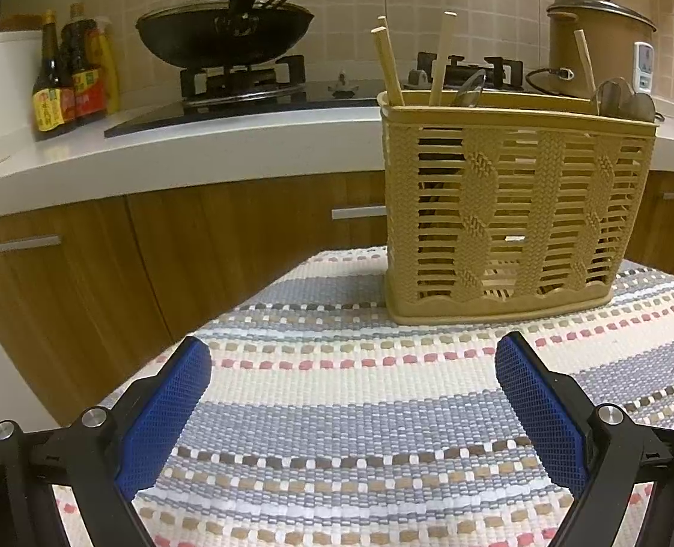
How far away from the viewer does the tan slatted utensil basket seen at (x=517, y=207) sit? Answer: 0.19 metres.
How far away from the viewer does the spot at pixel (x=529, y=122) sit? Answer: 0.16 metres.
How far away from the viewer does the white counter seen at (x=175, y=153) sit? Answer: 0.31 metres.
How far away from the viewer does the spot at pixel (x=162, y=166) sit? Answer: 0.32 metres.
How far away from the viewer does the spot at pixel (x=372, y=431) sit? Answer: 0.18 metres.
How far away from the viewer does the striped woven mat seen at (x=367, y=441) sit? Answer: 0.18 metres.
